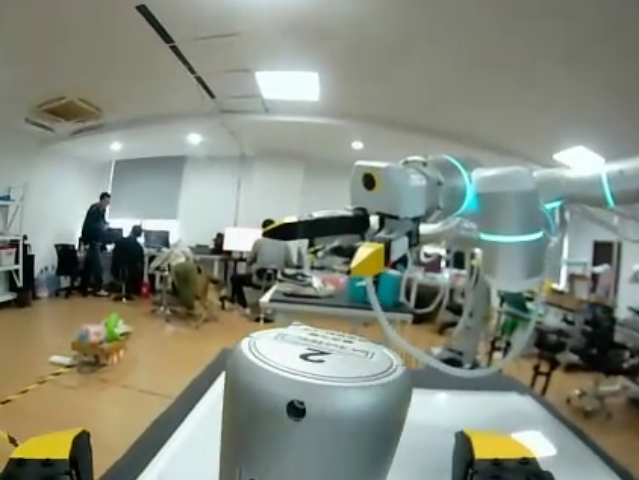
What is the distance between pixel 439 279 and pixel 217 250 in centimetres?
341.4

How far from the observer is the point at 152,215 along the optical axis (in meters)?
4.672

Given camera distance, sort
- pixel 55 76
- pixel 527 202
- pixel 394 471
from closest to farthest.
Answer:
pixel 394 471
pixel 527 202
pixel 55 76

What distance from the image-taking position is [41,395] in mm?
1224

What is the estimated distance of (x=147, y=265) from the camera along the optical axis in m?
4.476

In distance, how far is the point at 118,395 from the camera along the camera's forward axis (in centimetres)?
151.3

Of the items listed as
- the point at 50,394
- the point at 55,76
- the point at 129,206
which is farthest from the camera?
the point at 129,206

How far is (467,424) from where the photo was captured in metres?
0.384

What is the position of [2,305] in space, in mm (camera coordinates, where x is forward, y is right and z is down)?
(2664, -4238, 636)

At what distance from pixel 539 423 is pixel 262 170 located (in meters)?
4.919

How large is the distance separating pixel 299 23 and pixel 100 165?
4485 millimetres

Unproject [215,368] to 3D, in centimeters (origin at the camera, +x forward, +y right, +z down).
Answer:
(50.8, -18.1, 22.4)

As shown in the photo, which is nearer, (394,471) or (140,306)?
(394,471)

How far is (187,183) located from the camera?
4.782 m

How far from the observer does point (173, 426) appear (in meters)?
0.306

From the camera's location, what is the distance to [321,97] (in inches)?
129.87

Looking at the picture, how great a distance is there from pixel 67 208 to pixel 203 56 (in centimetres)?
353.5

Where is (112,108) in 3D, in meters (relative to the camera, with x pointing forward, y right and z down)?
(3.163, -2.449, -1.788)

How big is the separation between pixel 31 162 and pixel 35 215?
0.835 meters

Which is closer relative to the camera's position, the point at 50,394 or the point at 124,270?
the point at 50,394

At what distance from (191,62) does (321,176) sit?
2847 millimetres

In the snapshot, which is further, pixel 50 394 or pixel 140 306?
pixel 140 306

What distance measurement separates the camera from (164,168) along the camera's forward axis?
4746mm
